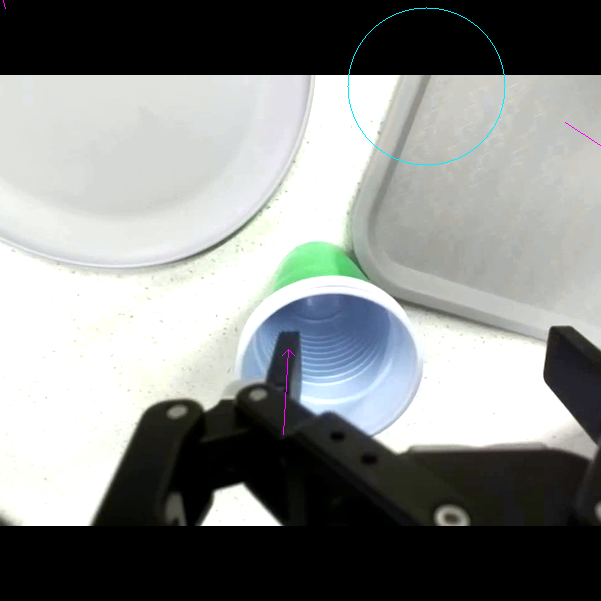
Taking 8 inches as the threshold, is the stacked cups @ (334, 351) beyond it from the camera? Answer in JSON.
{"value": true}
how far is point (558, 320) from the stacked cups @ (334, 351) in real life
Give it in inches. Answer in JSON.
{"value_in": 8.1}
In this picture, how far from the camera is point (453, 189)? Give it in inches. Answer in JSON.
{"value_in": 12.8}
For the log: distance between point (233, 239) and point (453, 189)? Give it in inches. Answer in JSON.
{"value_in": 6.4}
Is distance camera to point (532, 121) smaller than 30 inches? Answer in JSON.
{"value": true}
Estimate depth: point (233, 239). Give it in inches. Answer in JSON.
{"value_in": 13.2}
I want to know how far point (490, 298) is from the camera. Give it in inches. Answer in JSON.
{"value_in": 14.1}
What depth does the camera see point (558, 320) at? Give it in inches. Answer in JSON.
{"value_in": 14.4}
